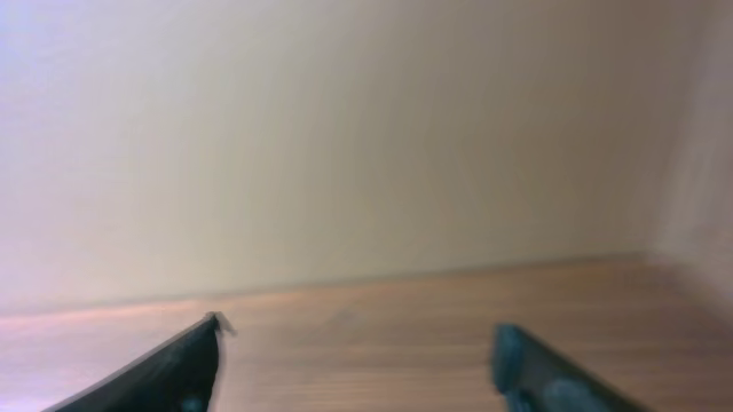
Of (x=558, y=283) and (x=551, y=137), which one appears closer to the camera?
(x=551, y=137)

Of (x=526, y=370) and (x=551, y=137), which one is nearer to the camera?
(x=526, y=370)

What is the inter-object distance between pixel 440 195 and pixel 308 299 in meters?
0.200

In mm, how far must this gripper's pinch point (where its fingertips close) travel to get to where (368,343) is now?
298

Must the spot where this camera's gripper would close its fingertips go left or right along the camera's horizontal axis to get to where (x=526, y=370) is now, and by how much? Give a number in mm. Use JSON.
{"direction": "right", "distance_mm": 34}

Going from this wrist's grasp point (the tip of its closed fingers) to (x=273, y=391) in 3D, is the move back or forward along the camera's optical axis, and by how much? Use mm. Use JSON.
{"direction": "forward", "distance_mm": 244}

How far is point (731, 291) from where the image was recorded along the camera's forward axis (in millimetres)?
350

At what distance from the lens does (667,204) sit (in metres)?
0.398

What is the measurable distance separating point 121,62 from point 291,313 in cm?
31.8

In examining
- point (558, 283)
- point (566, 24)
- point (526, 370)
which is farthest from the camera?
point (558, 283)

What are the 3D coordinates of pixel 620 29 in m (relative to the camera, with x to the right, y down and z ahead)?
(0.232, -0.158, 0.330)

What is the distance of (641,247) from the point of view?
426mm

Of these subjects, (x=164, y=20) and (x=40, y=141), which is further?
(x=40, y=141)

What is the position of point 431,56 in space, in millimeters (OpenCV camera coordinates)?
(65, -141, 351)

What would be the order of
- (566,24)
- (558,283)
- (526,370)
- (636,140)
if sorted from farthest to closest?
(558,283), (636,140), (566,24), (526,370)

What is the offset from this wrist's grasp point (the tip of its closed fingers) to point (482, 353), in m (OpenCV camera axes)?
(0.111, 0.102, 0.247)

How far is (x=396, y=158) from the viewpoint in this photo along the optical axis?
0.398m

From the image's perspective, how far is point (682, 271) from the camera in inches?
15.59

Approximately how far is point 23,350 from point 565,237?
25.90 inches

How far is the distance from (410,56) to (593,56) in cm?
17.0

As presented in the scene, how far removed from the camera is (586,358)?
0.321m

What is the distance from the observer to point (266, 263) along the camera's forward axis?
470 millimetres

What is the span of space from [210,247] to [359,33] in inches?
12.10

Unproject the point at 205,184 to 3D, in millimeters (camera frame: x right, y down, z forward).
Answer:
(-180, -23, 424)

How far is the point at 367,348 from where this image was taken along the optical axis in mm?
368

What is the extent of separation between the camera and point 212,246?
46.2cm

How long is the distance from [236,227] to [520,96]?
34.5 cm
